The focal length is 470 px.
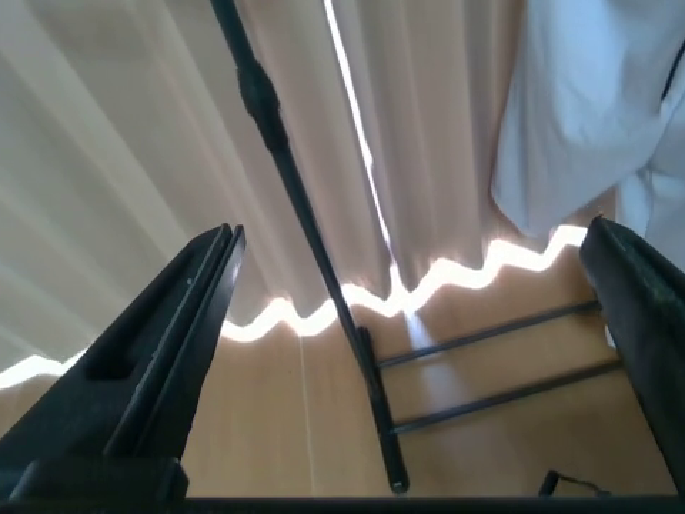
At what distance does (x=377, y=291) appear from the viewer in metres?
1.201

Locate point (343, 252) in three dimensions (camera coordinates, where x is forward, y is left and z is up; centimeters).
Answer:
(109.2, -0.2, 1.2)

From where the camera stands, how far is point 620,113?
58.2 cm

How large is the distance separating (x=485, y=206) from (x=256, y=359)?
686 millimetres

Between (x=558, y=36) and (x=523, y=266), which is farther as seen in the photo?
(x=523, y=266)

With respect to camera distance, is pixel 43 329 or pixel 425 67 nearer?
pixel 425 67

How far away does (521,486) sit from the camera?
34.81 inches

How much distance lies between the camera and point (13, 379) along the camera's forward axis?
1.314 meters

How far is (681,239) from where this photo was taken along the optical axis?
637 millimetres

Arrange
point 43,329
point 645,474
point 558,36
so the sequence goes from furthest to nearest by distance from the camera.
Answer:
point 43,329 → point 645,474 → point 558,36

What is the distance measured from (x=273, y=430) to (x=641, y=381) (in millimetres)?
1047

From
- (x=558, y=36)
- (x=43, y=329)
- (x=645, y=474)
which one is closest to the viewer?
(x=558, y=36)

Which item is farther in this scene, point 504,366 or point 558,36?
point 504,366

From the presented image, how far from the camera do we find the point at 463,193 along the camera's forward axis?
3.249ft

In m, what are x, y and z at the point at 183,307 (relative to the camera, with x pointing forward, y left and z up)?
(0.137, 0.046, -0.015)

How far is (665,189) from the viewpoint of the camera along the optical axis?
616mm

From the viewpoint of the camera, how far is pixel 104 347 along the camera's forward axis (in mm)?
120

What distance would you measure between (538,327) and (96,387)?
1.104 m

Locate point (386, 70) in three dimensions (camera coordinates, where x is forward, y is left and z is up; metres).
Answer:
(0.758, -0.072, 0.309)

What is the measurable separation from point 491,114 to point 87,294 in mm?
964

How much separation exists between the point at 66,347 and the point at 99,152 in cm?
66.4

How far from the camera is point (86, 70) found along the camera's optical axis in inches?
27.84

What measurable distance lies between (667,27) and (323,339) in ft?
3.082
